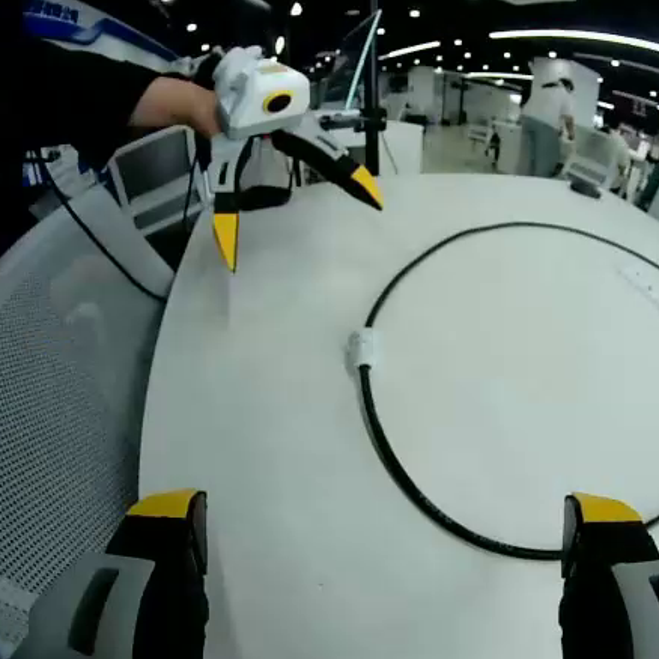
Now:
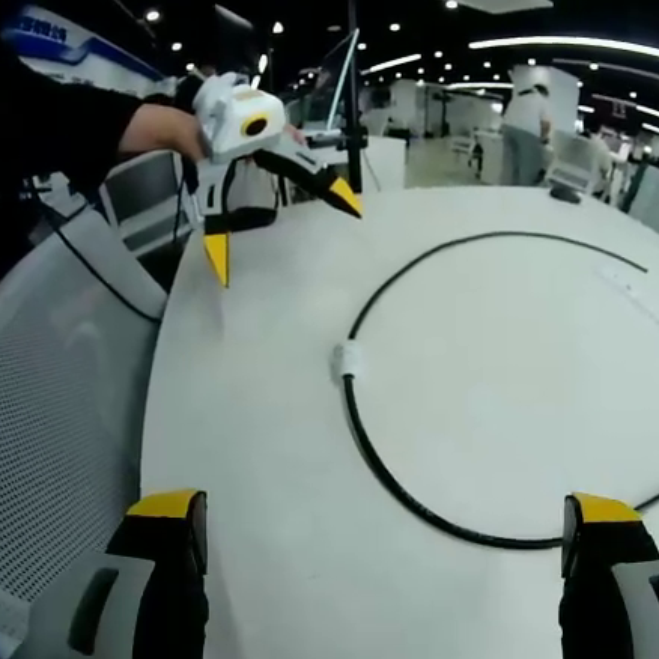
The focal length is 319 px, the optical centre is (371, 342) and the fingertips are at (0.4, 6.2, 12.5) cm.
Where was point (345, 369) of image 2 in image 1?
[361, 359]
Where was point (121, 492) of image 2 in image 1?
[122, 479]
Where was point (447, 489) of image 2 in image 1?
[466, 491]
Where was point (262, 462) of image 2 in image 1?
[271, 455]
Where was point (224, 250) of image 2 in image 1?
[234, 231]
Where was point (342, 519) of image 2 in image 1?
[354, 520]
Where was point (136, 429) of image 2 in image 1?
[138, 409]
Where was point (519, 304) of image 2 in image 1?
[541, 298]
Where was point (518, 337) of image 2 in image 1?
[539, 333]
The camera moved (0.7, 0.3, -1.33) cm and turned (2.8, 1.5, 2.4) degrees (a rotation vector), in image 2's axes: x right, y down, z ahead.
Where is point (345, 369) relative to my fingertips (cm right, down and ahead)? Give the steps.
Same point in image 1: (361, 359)
Lens distortion: small
With the camera's turn undone = (361, 359) rotated by (-2.8, -1.5, -2.4) degrees = (354, 375)
Shift in x = 354 − 345 = 9 px, too small to triangulate
Estimated depth ≈ 24.5 cm
Right of the camera = (x − centre x) × depth ÷ focal length = (345 − 371) × 24.5 ÷ 319 = -2.0 cm
Down from the camera = (y − centre y) × depth ÷ focal length = (369 − 342) × 24.5 ÷ 319 = 2.1 cm
Offset = (right, down, depth) − fingertips = (-2.0, 2.1, 24.5) − (0.4, 6.2, 12.5) = (-2.4, -4.1, 12.0) cm
Between the fingers? no
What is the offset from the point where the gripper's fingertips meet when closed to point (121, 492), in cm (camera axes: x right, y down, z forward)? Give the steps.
Same point in image 1: (122, 479)
Lens distortion: too large to triangulate
Estimated depth ≈ 16.4 cm
Right of the camera ≈ -18.9 cm
Down from the camera ≈ 11.3 cm
Offset = (right, down, depth) − fingertips = (-18.9, 11.3, 16.4) − (0.4, 6.2, 12.5) = (-19.3, 5.1, 3.9) cm
Between the fingers? no
